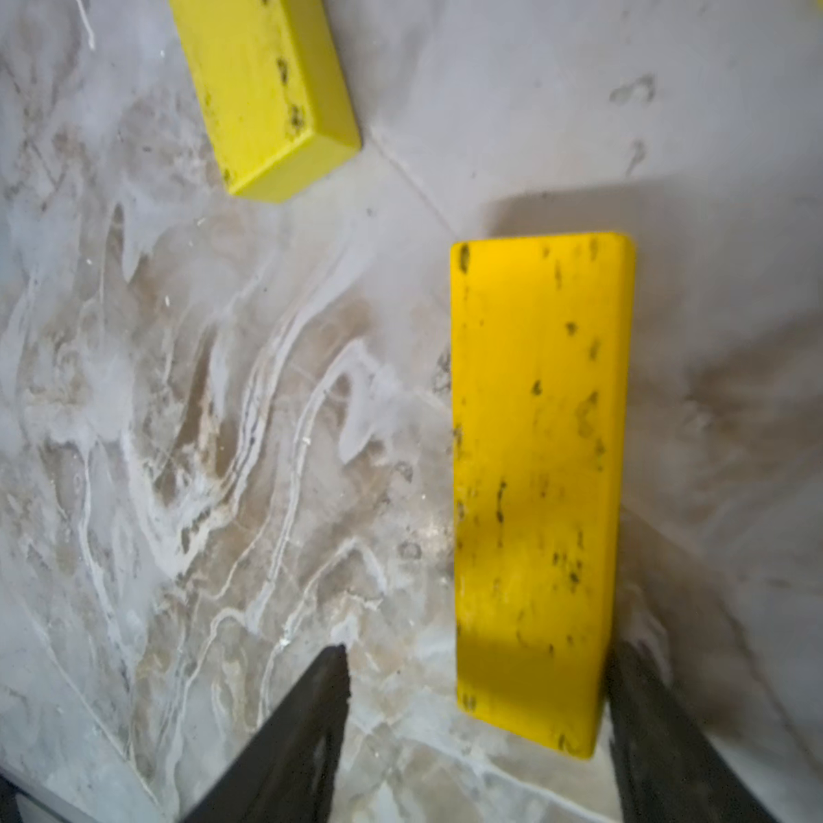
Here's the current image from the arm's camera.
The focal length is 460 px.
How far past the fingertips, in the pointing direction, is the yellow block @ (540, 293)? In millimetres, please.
Approximately 13 millimetres.
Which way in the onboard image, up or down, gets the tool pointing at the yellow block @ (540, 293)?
Up.
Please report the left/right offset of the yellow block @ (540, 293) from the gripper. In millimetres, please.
9 millimetres right, more or less.
